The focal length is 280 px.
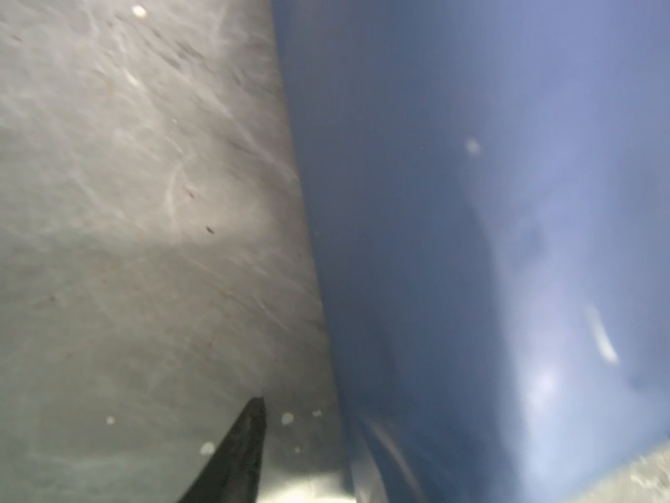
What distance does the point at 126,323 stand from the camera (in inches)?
3.24

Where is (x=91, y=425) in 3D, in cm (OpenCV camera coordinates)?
(-7.2, 4.8, 7.9)

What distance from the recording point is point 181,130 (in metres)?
0.087

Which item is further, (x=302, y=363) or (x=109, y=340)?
(x=302, y=363)

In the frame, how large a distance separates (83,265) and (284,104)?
7.9cm

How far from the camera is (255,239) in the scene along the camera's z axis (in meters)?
0.096

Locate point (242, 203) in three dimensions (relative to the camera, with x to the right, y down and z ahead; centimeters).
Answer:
(-3.2, -1.5, 9.4)

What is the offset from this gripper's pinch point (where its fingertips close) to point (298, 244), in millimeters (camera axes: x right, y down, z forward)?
(-9, -54, 8)

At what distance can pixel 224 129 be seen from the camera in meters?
0.092

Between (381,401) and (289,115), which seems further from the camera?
(289,115)

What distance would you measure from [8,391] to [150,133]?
0.257 ft

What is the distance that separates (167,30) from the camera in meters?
0.085

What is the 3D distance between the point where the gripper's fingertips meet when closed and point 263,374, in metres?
0.024

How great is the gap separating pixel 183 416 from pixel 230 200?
6.7cm

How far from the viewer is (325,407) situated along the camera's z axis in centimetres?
10.6

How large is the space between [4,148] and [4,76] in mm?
18

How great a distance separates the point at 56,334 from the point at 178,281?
34 millimetres

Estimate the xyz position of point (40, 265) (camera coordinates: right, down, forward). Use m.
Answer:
(-0.083, 0.004, 0.075)

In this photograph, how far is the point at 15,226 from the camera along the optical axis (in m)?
0.073

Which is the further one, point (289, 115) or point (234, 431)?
point (289, 115)

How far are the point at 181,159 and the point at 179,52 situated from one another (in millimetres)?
31

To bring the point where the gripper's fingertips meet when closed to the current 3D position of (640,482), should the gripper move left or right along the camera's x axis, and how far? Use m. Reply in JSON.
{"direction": "right", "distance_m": 0.199}

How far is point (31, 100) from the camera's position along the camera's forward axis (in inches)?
2.90

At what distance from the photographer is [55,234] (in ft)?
0.249
